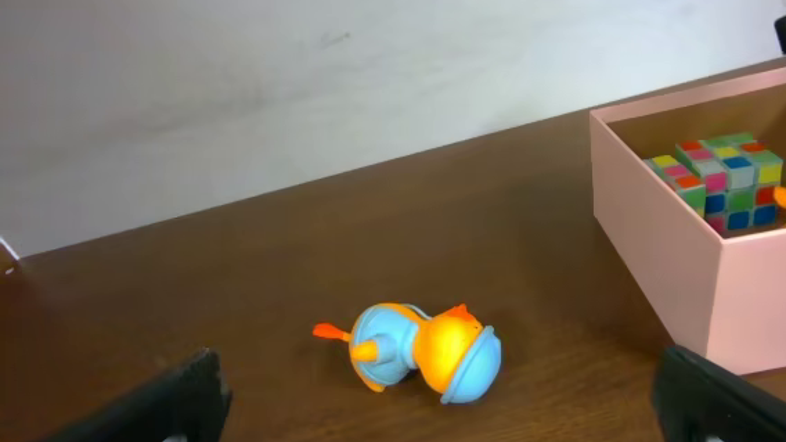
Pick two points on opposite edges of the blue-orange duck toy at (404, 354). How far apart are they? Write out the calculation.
True span ≈ 9.3 cm
Opposite edges: (350, 354), (500, 354)
Span in pixels = 500 - 350 = 150 px
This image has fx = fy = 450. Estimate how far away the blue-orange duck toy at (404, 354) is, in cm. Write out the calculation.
Distance from the camera = focal length · true span / span in pixels = 450 · 9.3 / 150 = 27.9 cm
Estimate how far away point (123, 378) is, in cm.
36.8
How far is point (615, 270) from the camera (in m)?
0.355
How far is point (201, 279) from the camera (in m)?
0.471
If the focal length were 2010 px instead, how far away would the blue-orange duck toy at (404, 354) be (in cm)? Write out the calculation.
Distance from the camera = focal length · true span / span in pixels = 2010 · 9.3 / 150 = 124.6 cm
